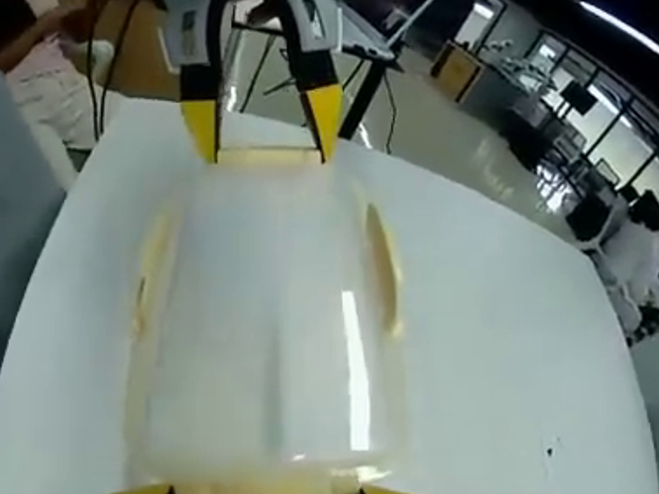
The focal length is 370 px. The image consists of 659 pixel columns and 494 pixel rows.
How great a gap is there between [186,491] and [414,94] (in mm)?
4029

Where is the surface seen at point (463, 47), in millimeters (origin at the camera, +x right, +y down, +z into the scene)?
(1890, -2719, 4188)

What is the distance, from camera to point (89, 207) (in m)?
0.311

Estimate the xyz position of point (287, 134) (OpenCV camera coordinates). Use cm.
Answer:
(-5.8, -17.2, 53.9)

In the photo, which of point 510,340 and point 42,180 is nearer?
point 42,180

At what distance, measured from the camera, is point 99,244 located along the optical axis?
0.951ft

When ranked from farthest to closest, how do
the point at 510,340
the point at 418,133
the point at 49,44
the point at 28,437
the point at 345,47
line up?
the point at 418,133 > the point at 49,44 > the point at 345,47 > the point at 510,340 > the point at 28,437

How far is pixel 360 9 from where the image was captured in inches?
25.26

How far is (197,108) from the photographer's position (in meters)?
0.199

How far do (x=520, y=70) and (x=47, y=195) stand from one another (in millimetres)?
5099

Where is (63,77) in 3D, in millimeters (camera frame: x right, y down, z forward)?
(-603, -454, 648)

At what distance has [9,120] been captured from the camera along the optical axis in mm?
223

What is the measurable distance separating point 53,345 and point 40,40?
2.993ft

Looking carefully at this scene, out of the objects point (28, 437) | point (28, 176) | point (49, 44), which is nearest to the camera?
point (28, 437)

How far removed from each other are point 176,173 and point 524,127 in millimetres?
4722

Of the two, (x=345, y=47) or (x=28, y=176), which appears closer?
(x=28, y=176)

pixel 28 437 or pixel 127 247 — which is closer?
pixel 28 437

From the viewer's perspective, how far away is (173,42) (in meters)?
0.179

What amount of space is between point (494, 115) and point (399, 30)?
432.6cm

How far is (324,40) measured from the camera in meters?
0.194

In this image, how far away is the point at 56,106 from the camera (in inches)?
24.28

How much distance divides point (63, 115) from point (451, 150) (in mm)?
2862

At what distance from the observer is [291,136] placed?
53.8 centimetres
